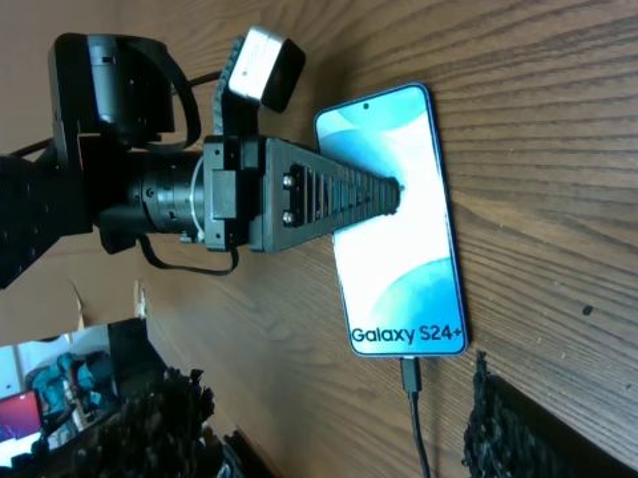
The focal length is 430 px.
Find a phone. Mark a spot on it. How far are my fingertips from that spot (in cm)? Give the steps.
Where the fingertips would meet: at (339, 395), depth ≈ 9.5 cm
Phone: at (378, 134), depth ≈ 26.5 cm
Ahead = object depth − fingertip depth = 26.5 − 9.5 = 17.0 cm
Right of the fingertips ≈ 2.3 cm
Down from the fingertips ≈ -9.7 cm
Distance = √(ahead² + right² + down²) = √(17.0² + 2.3² + (-9.7)²) = 19.7 cm
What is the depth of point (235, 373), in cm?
52.5
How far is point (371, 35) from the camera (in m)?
0.276
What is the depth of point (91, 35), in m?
0.247
